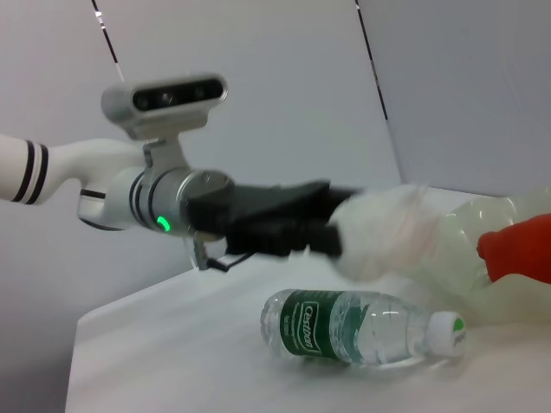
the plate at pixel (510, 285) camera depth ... 395 mm
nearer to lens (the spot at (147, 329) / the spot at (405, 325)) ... the spot at (405, 325)
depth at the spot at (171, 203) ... 412 mm
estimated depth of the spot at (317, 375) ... 458 mm
